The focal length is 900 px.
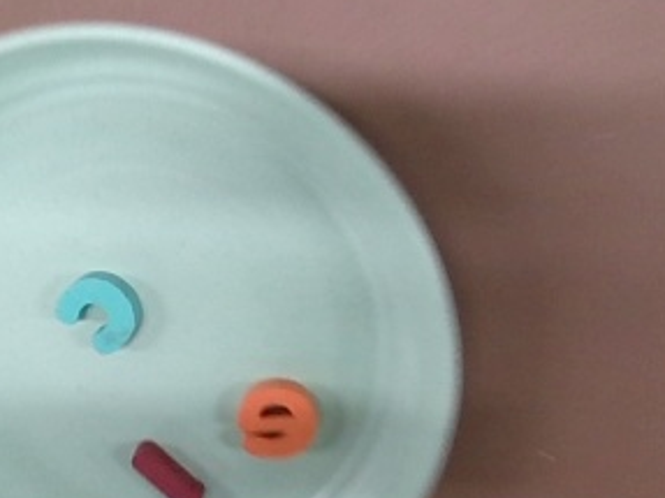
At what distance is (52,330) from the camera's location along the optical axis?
279 millimetres

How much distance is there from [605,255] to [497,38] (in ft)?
0.24

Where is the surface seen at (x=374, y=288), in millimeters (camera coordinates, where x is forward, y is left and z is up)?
(268, -12, -12)

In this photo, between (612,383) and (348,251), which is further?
(612,383)

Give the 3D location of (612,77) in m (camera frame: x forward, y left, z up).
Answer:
(0.264, -0.078, 0.047)

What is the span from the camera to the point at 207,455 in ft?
0.95

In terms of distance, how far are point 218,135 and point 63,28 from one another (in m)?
0.05

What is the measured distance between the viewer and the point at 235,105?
0.25m

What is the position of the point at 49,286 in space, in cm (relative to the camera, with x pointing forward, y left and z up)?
(27.5, 8.8, -1.2)

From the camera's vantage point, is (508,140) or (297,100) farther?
(508,140)

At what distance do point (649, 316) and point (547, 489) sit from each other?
67 mm

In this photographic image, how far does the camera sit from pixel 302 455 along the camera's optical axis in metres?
0.29

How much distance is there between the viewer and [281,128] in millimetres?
251

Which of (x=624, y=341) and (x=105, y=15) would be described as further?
(x=624, y=341)

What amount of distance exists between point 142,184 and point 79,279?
0.04 meters

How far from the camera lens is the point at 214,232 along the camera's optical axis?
27.0 cm

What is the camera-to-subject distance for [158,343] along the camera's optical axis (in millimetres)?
280

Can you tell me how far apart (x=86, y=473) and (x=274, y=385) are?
0.240ft

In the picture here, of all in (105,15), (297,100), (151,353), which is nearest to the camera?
(297,100)

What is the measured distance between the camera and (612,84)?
264mm

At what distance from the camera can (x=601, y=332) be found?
0.28 meters

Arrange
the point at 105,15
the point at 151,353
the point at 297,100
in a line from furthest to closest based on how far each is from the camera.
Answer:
the point at 151,353
the point at 105,15
the point at 297,100
